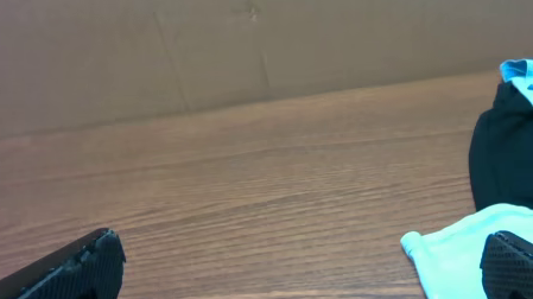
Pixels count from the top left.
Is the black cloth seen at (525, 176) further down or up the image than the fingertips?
Up

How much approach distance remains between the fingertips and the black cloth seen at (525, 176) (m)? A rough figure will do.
0.24 m

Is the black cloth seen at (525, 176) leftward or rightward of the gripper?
Right

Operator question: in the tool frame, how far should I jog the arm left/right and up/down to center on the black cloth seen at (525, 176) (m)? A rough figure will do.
Right: 0.21 m and down: 0.14 m

